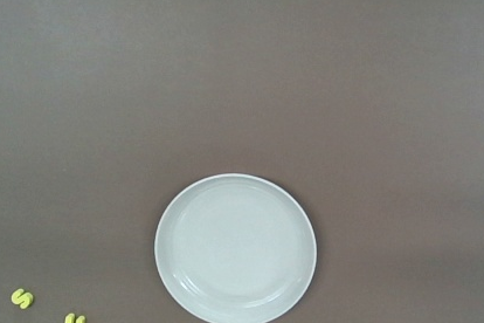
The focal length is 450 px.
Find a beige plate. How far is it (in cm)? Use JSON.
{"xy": [234, 249], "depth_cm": 57.6}
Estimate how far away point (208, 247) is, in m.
0.575
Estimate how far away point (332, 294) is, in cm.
58.8
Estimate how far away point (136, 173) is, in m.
0.562
